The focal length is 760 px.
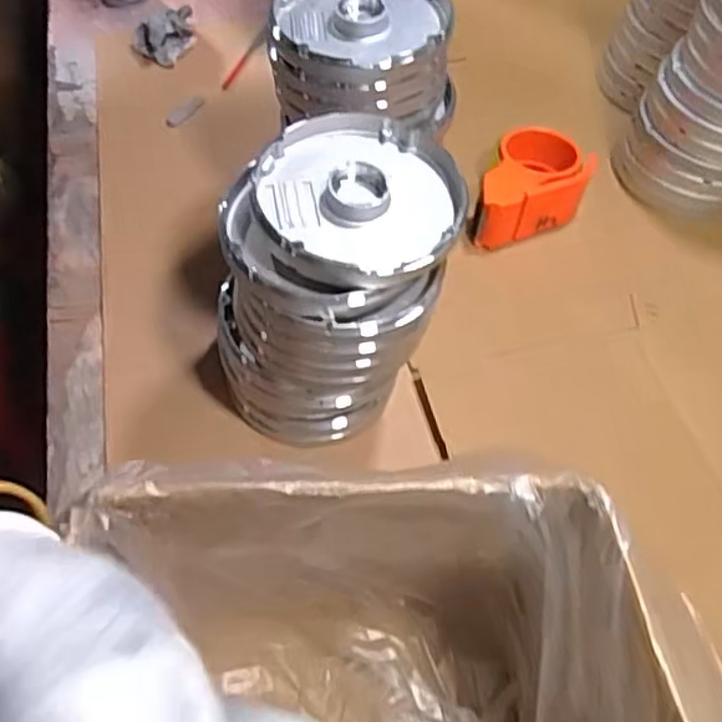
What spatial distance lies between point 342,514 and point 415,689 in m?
0.175

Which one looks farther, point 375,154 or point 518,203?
point 518,203

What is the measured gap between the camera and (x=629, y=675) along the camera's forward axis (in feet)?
1.212

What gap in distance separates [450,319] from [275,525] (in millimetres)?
324

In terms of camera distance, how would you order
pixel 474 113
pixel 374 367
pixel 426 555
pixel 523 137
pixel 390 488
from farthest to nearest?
pixel 474 113, pixel 523 137, pixel 374 367, pixel 426 555, pixel 390 488

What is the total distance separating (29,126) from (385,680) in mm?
1089

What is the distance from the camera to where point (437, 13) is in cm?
53.3

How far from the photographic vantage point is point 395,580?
0.477 meters

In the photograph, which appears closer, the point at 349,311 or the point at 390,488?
the point at 390,488

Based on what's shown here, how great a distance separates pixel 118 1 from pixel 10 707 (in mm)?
858

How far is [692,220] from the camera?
2.446 feet

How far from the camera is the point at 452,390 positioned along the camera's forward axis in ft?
2.096

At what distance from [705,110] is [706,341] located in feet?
0.680

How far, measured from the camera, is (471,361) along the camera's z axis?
0.647 m

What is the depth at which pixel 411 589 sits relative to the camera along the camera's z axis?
0.486m

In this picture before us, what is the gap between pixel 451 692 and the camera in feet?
1.652

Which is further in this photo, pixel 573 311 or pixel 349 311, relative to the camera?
pixel 573 311

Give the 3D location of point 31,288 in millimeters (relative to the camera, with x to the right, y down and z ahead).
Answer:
(-561, -126, 1252)

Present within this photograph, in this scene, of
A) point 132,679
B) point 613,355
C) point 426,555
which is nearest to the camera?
point 132,679

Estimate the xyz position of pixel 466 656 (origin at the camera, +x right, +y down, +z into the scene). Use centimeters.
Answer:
(6.3, 17.6, 50.5)

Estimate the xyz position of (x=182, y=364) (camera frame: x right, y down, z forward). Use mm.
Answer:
(-150, 0, 632)

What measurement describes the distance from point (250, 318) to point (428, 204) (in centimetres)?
15.1

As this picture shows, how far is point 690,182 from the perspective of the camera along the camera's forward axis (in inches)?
27.98
